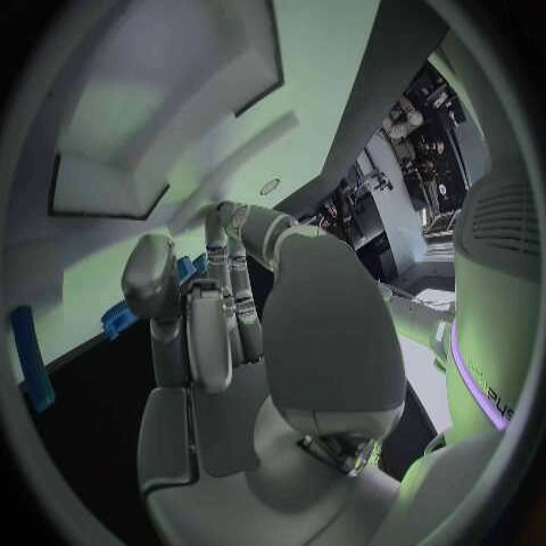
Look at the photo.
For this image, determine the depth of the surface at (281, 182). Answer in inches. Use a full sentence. Looking through the camera, the surface at (281, 182) is about 6.1 in away.
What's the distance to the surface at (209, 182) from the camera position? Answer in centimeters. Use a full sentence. The distance from the camera to the surface at (209, 182) is 8.4 cm.
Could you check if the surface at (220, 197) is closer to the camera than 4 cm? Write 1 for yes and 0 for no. 0
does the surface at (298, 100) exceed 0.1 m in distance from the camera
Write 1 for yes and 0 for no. 0
